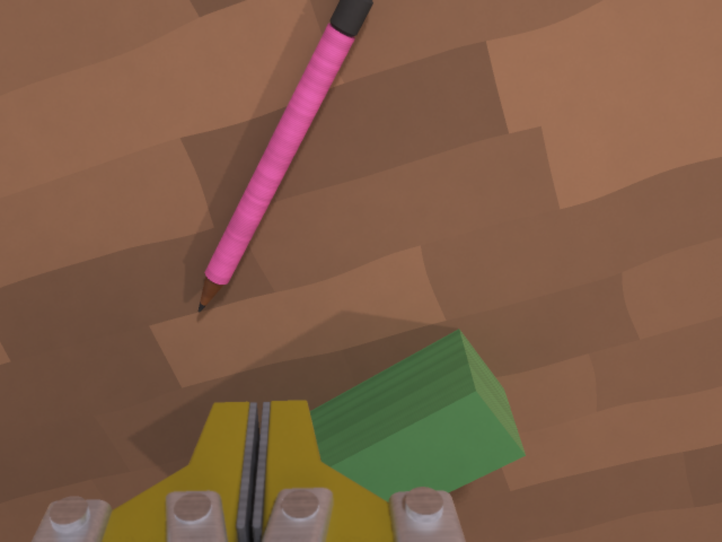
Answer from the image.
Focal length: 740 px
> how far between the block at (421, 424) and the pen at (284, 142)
3.6 inches
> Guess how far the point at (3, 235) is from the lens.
8.7 inches
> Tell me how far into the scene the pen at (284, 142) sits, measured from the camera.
8.0 inches
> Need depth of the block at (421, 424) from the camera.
8.7 inches
